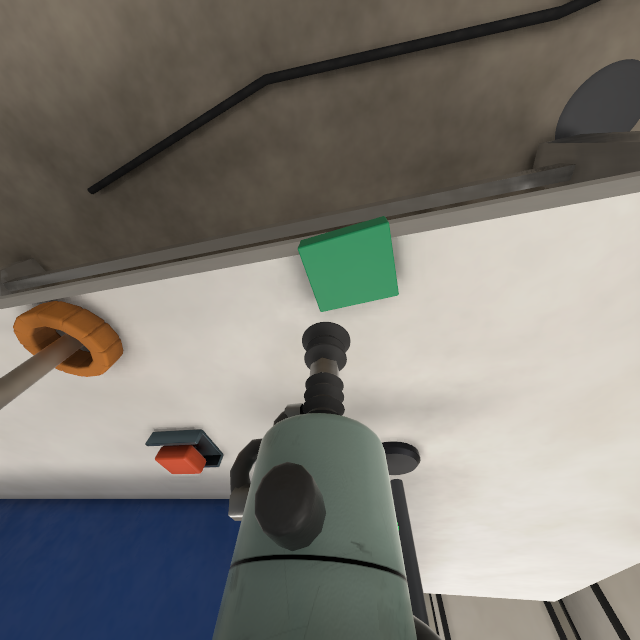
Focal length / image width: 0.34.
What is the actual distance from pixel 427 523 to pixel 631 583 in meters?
3.31

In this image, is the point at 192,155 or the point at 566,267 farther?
the point at 192,155

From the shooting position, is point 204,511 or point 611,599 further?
point 611,599

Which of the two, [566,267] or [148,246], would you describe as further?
[148,246]

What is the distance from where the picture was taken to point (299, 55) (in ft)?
2.37

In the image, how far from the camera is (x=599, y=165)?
621 millimetres

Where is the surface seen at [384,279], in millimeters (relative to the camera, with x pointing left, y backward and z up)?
(-67, -252, 42)

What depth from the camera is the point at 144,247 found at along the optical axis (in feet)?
3.65

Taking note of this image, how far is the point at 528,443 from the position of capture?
1.486 feet

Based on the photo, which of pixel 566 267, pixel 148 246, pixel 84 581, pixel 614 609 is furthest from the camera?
pixel 614 609

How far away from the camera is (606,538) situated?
0.71 metres

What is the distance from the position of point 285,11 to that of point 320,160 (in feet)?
1.18

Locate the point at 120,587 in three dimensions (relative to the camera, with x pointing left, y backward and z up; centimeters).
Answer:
(50.9, -61.7, -68.2)

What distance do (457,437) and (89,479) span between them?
39.85 inches

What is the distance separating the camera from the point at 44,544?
0.74 m

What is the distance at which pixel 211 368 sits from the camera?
15.42 inches

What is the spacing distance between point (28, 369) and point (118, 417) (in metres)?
0.26

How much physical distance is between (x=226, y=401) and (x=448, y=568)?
131.1 centimetres

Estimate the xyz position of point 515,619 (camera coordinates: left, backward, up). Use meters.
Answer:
(-1.791, -2.216, -2.744)

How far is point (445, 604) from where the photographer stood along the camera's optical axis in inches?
93.18

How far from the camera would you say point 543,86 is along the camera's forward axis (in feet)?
2.38

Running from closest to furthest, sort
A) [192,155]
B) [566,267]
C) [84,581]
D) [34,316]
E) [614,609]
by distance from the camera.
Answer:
[566,267], [34,316], [84,581], [192,155], [614,609]

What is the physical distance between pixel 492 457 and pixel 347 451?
1.977ft
